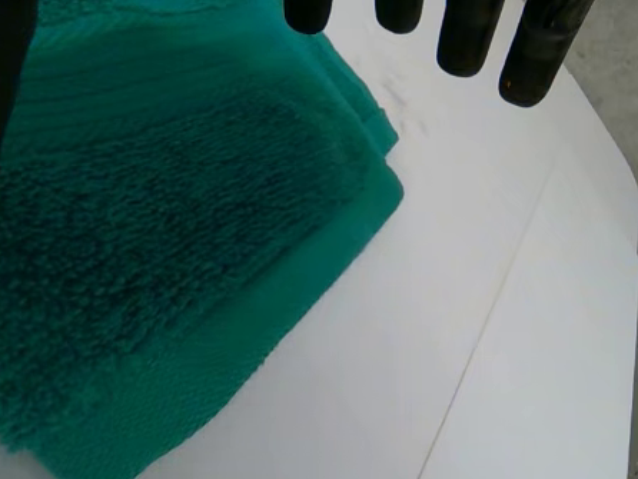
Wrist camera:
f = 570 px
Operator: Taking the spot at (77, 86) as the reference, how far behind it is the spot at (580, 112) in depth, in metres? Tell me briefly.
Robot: 0.42 m.
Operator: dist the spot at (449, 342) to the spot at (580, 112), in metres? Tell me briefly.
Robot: My estimate is 0.42 m.
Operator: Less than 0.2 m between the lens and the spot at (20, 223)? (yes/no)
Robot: yes
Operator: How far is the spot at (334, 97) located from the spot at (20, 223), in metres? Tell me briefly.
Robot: They're about 0.13 m apart.
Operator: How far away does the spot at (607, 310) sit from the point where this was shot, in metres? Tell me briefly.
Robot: Maybe 0.39 m.
